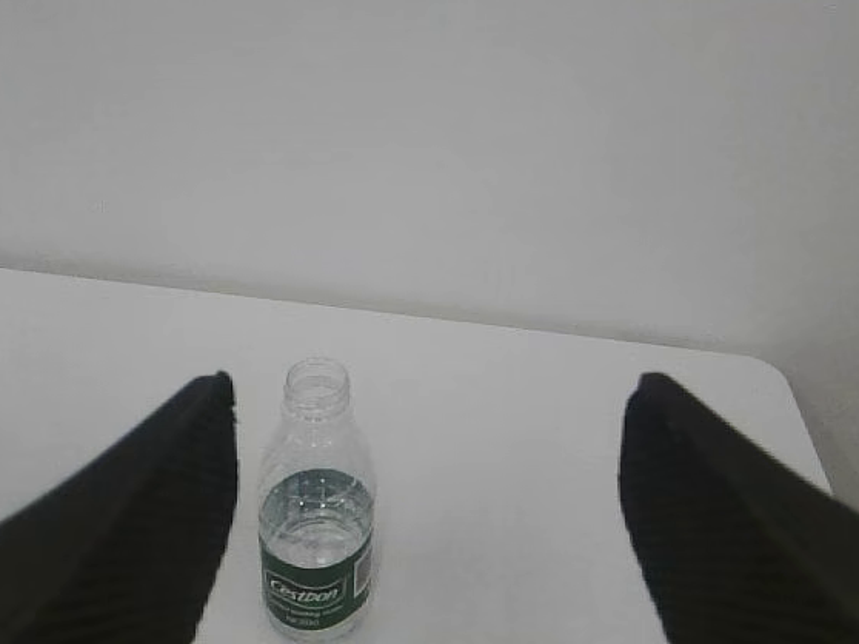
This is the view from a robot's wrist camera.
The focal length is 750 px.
How far left or right of the fingertips is the bottle near (316, 519)? -> Maybe 4.9 centimetres left.
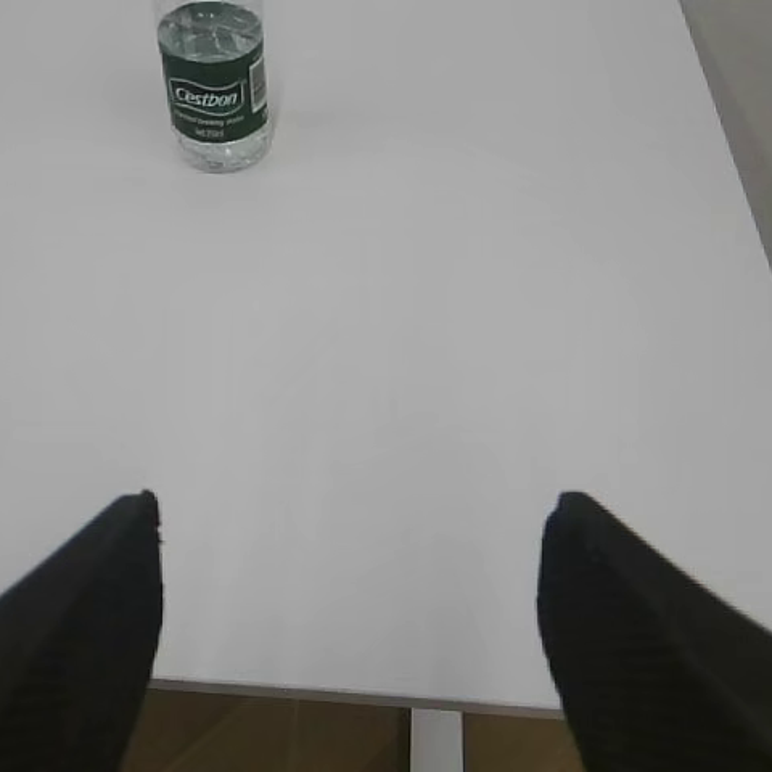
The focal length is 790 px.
How far left or right of the fingertips is the bottle? -> Maybe 6.5 centimetres left.
